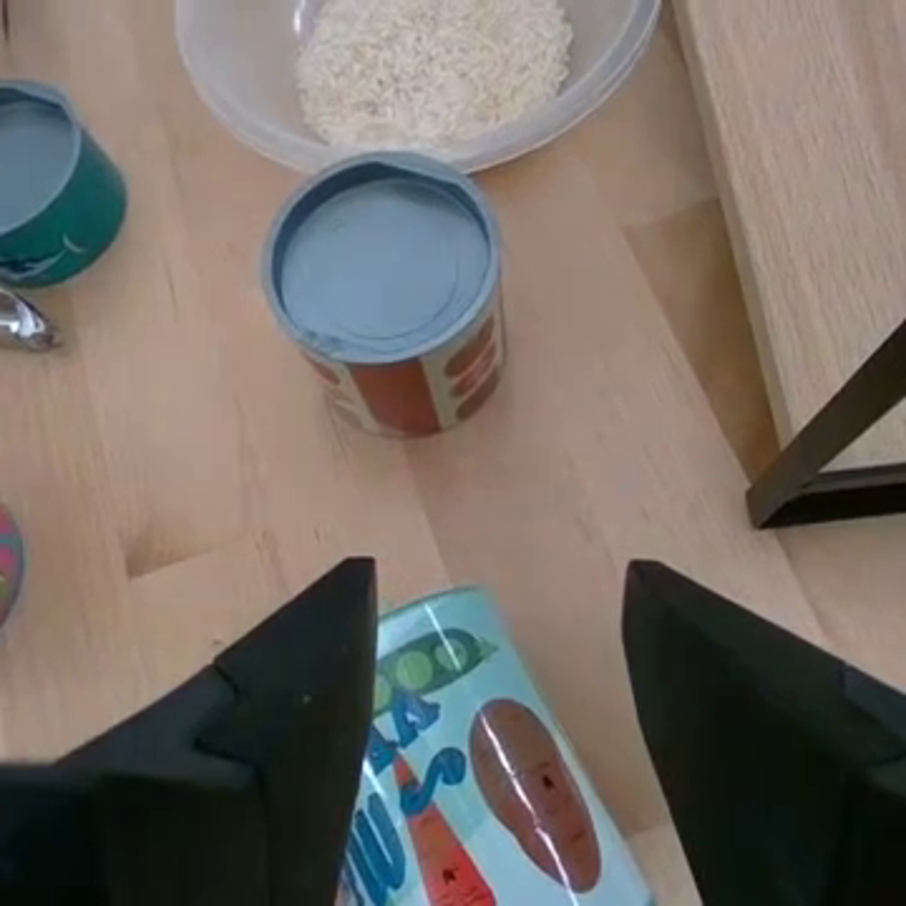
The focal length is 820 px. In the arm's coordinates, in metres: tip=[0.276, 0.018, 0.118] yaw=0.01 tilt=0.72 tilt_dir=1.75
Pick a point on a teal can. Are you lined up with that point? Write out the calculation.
Teal can: pixel (16, 184)
Spot straight below the gripper: (534, 662)
Offset right in the image ~ -0.167 m
Offset up in the image ~ 0.159 m
Image right, in the arm's axes = (cos(yaw), sin(yaw)) = (cos(0.01), sin(0.01)) = (1.000, 0.010)
Image up, in the arm's axes = (-sin(yaw), cos(yaw)) = (-0.010, 1.000)
Move = offset right * image right + offset up * image up = -0.167 * (1.000, 0.010) + 0.159 * (-0.010, 1.000) = (-0.169, 0.157) m
New position = tip + move = (0.276, 0.018) + (-0.169, 0.157) = (0.107, 0.175) m
Length of the move = sqrt((-0.169)**2 + 0.157**2) = 0.231 m
Lined up (within 0.02 m)? 0.231 >= 0.02, so no
